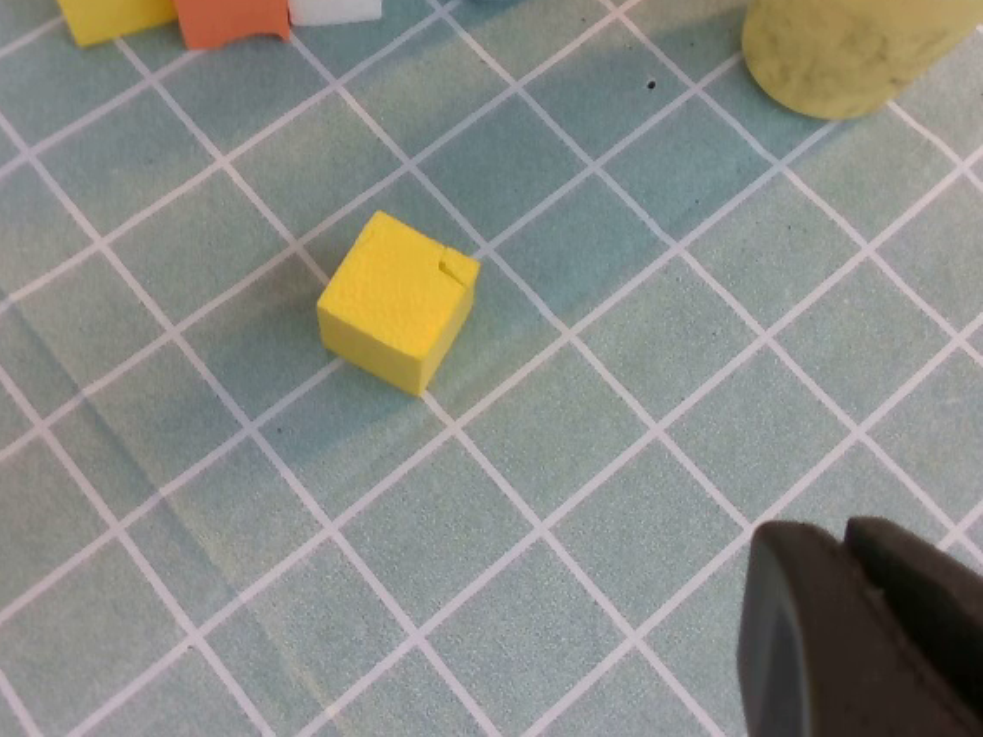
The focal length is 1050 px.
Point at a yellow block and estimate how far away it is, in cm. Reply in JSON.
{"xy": [396, 304], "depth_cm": 30.9}
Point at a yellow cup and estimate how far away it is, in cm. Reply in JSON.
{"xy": [838, 33], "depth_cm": 33.1}
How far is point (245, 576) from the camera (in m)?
0.315
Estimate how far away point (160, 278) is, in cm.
35.2
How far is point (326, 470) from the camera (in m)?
0.328
